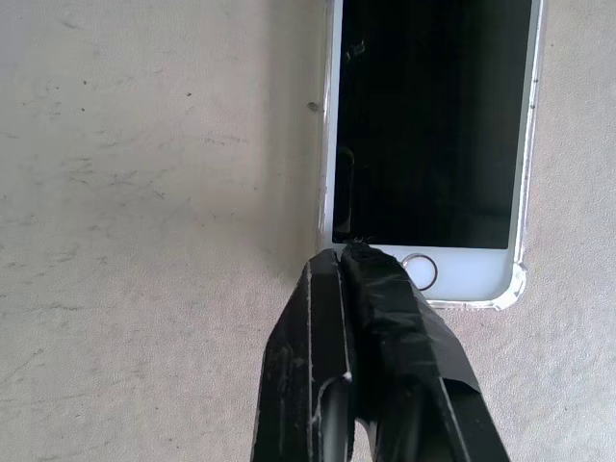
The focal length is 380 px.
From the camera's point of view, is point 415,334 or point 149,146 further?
point 149,146

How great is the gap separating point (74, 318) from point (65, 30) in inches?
3.02

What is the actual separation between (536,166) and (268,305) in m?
0.08

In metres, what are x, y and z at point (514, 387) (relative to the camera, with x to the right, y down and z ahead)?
(0.061, 0.045, 0.109)

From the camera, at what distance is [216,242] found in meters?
0.10

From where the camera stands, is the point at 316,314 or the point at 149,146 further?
the point at 149,146

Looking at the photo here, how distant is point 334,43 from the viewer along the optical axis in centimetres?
9.7

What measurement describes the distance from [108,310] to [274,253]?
49 mm

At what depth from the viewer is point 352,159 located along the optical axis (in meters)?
0.10

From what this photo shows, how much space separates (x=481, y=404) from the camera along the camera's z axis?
0.183 feet

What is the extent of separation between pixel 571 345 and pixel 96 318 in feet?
0.44

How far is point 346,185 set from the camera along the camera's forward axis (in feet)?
0.33

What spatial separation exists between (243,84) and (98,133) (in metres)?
0.04

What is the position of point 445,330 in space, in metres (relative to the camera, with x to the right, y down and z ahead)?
(0.024, 0.017, 0.064)

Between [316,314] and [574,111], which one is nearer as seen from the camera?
[316,314]

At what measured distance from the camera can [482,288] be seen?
107mm

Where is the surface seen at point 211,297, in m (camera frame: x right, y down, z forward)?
(-0.025, 0.019, 0.105)

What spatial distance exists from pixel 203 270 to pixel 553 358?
0.10 meters

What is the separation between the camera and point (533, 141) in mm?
101

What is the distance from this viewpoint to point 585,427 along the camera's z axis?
11.0 cm

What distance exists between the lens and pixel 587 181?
102 millimetres
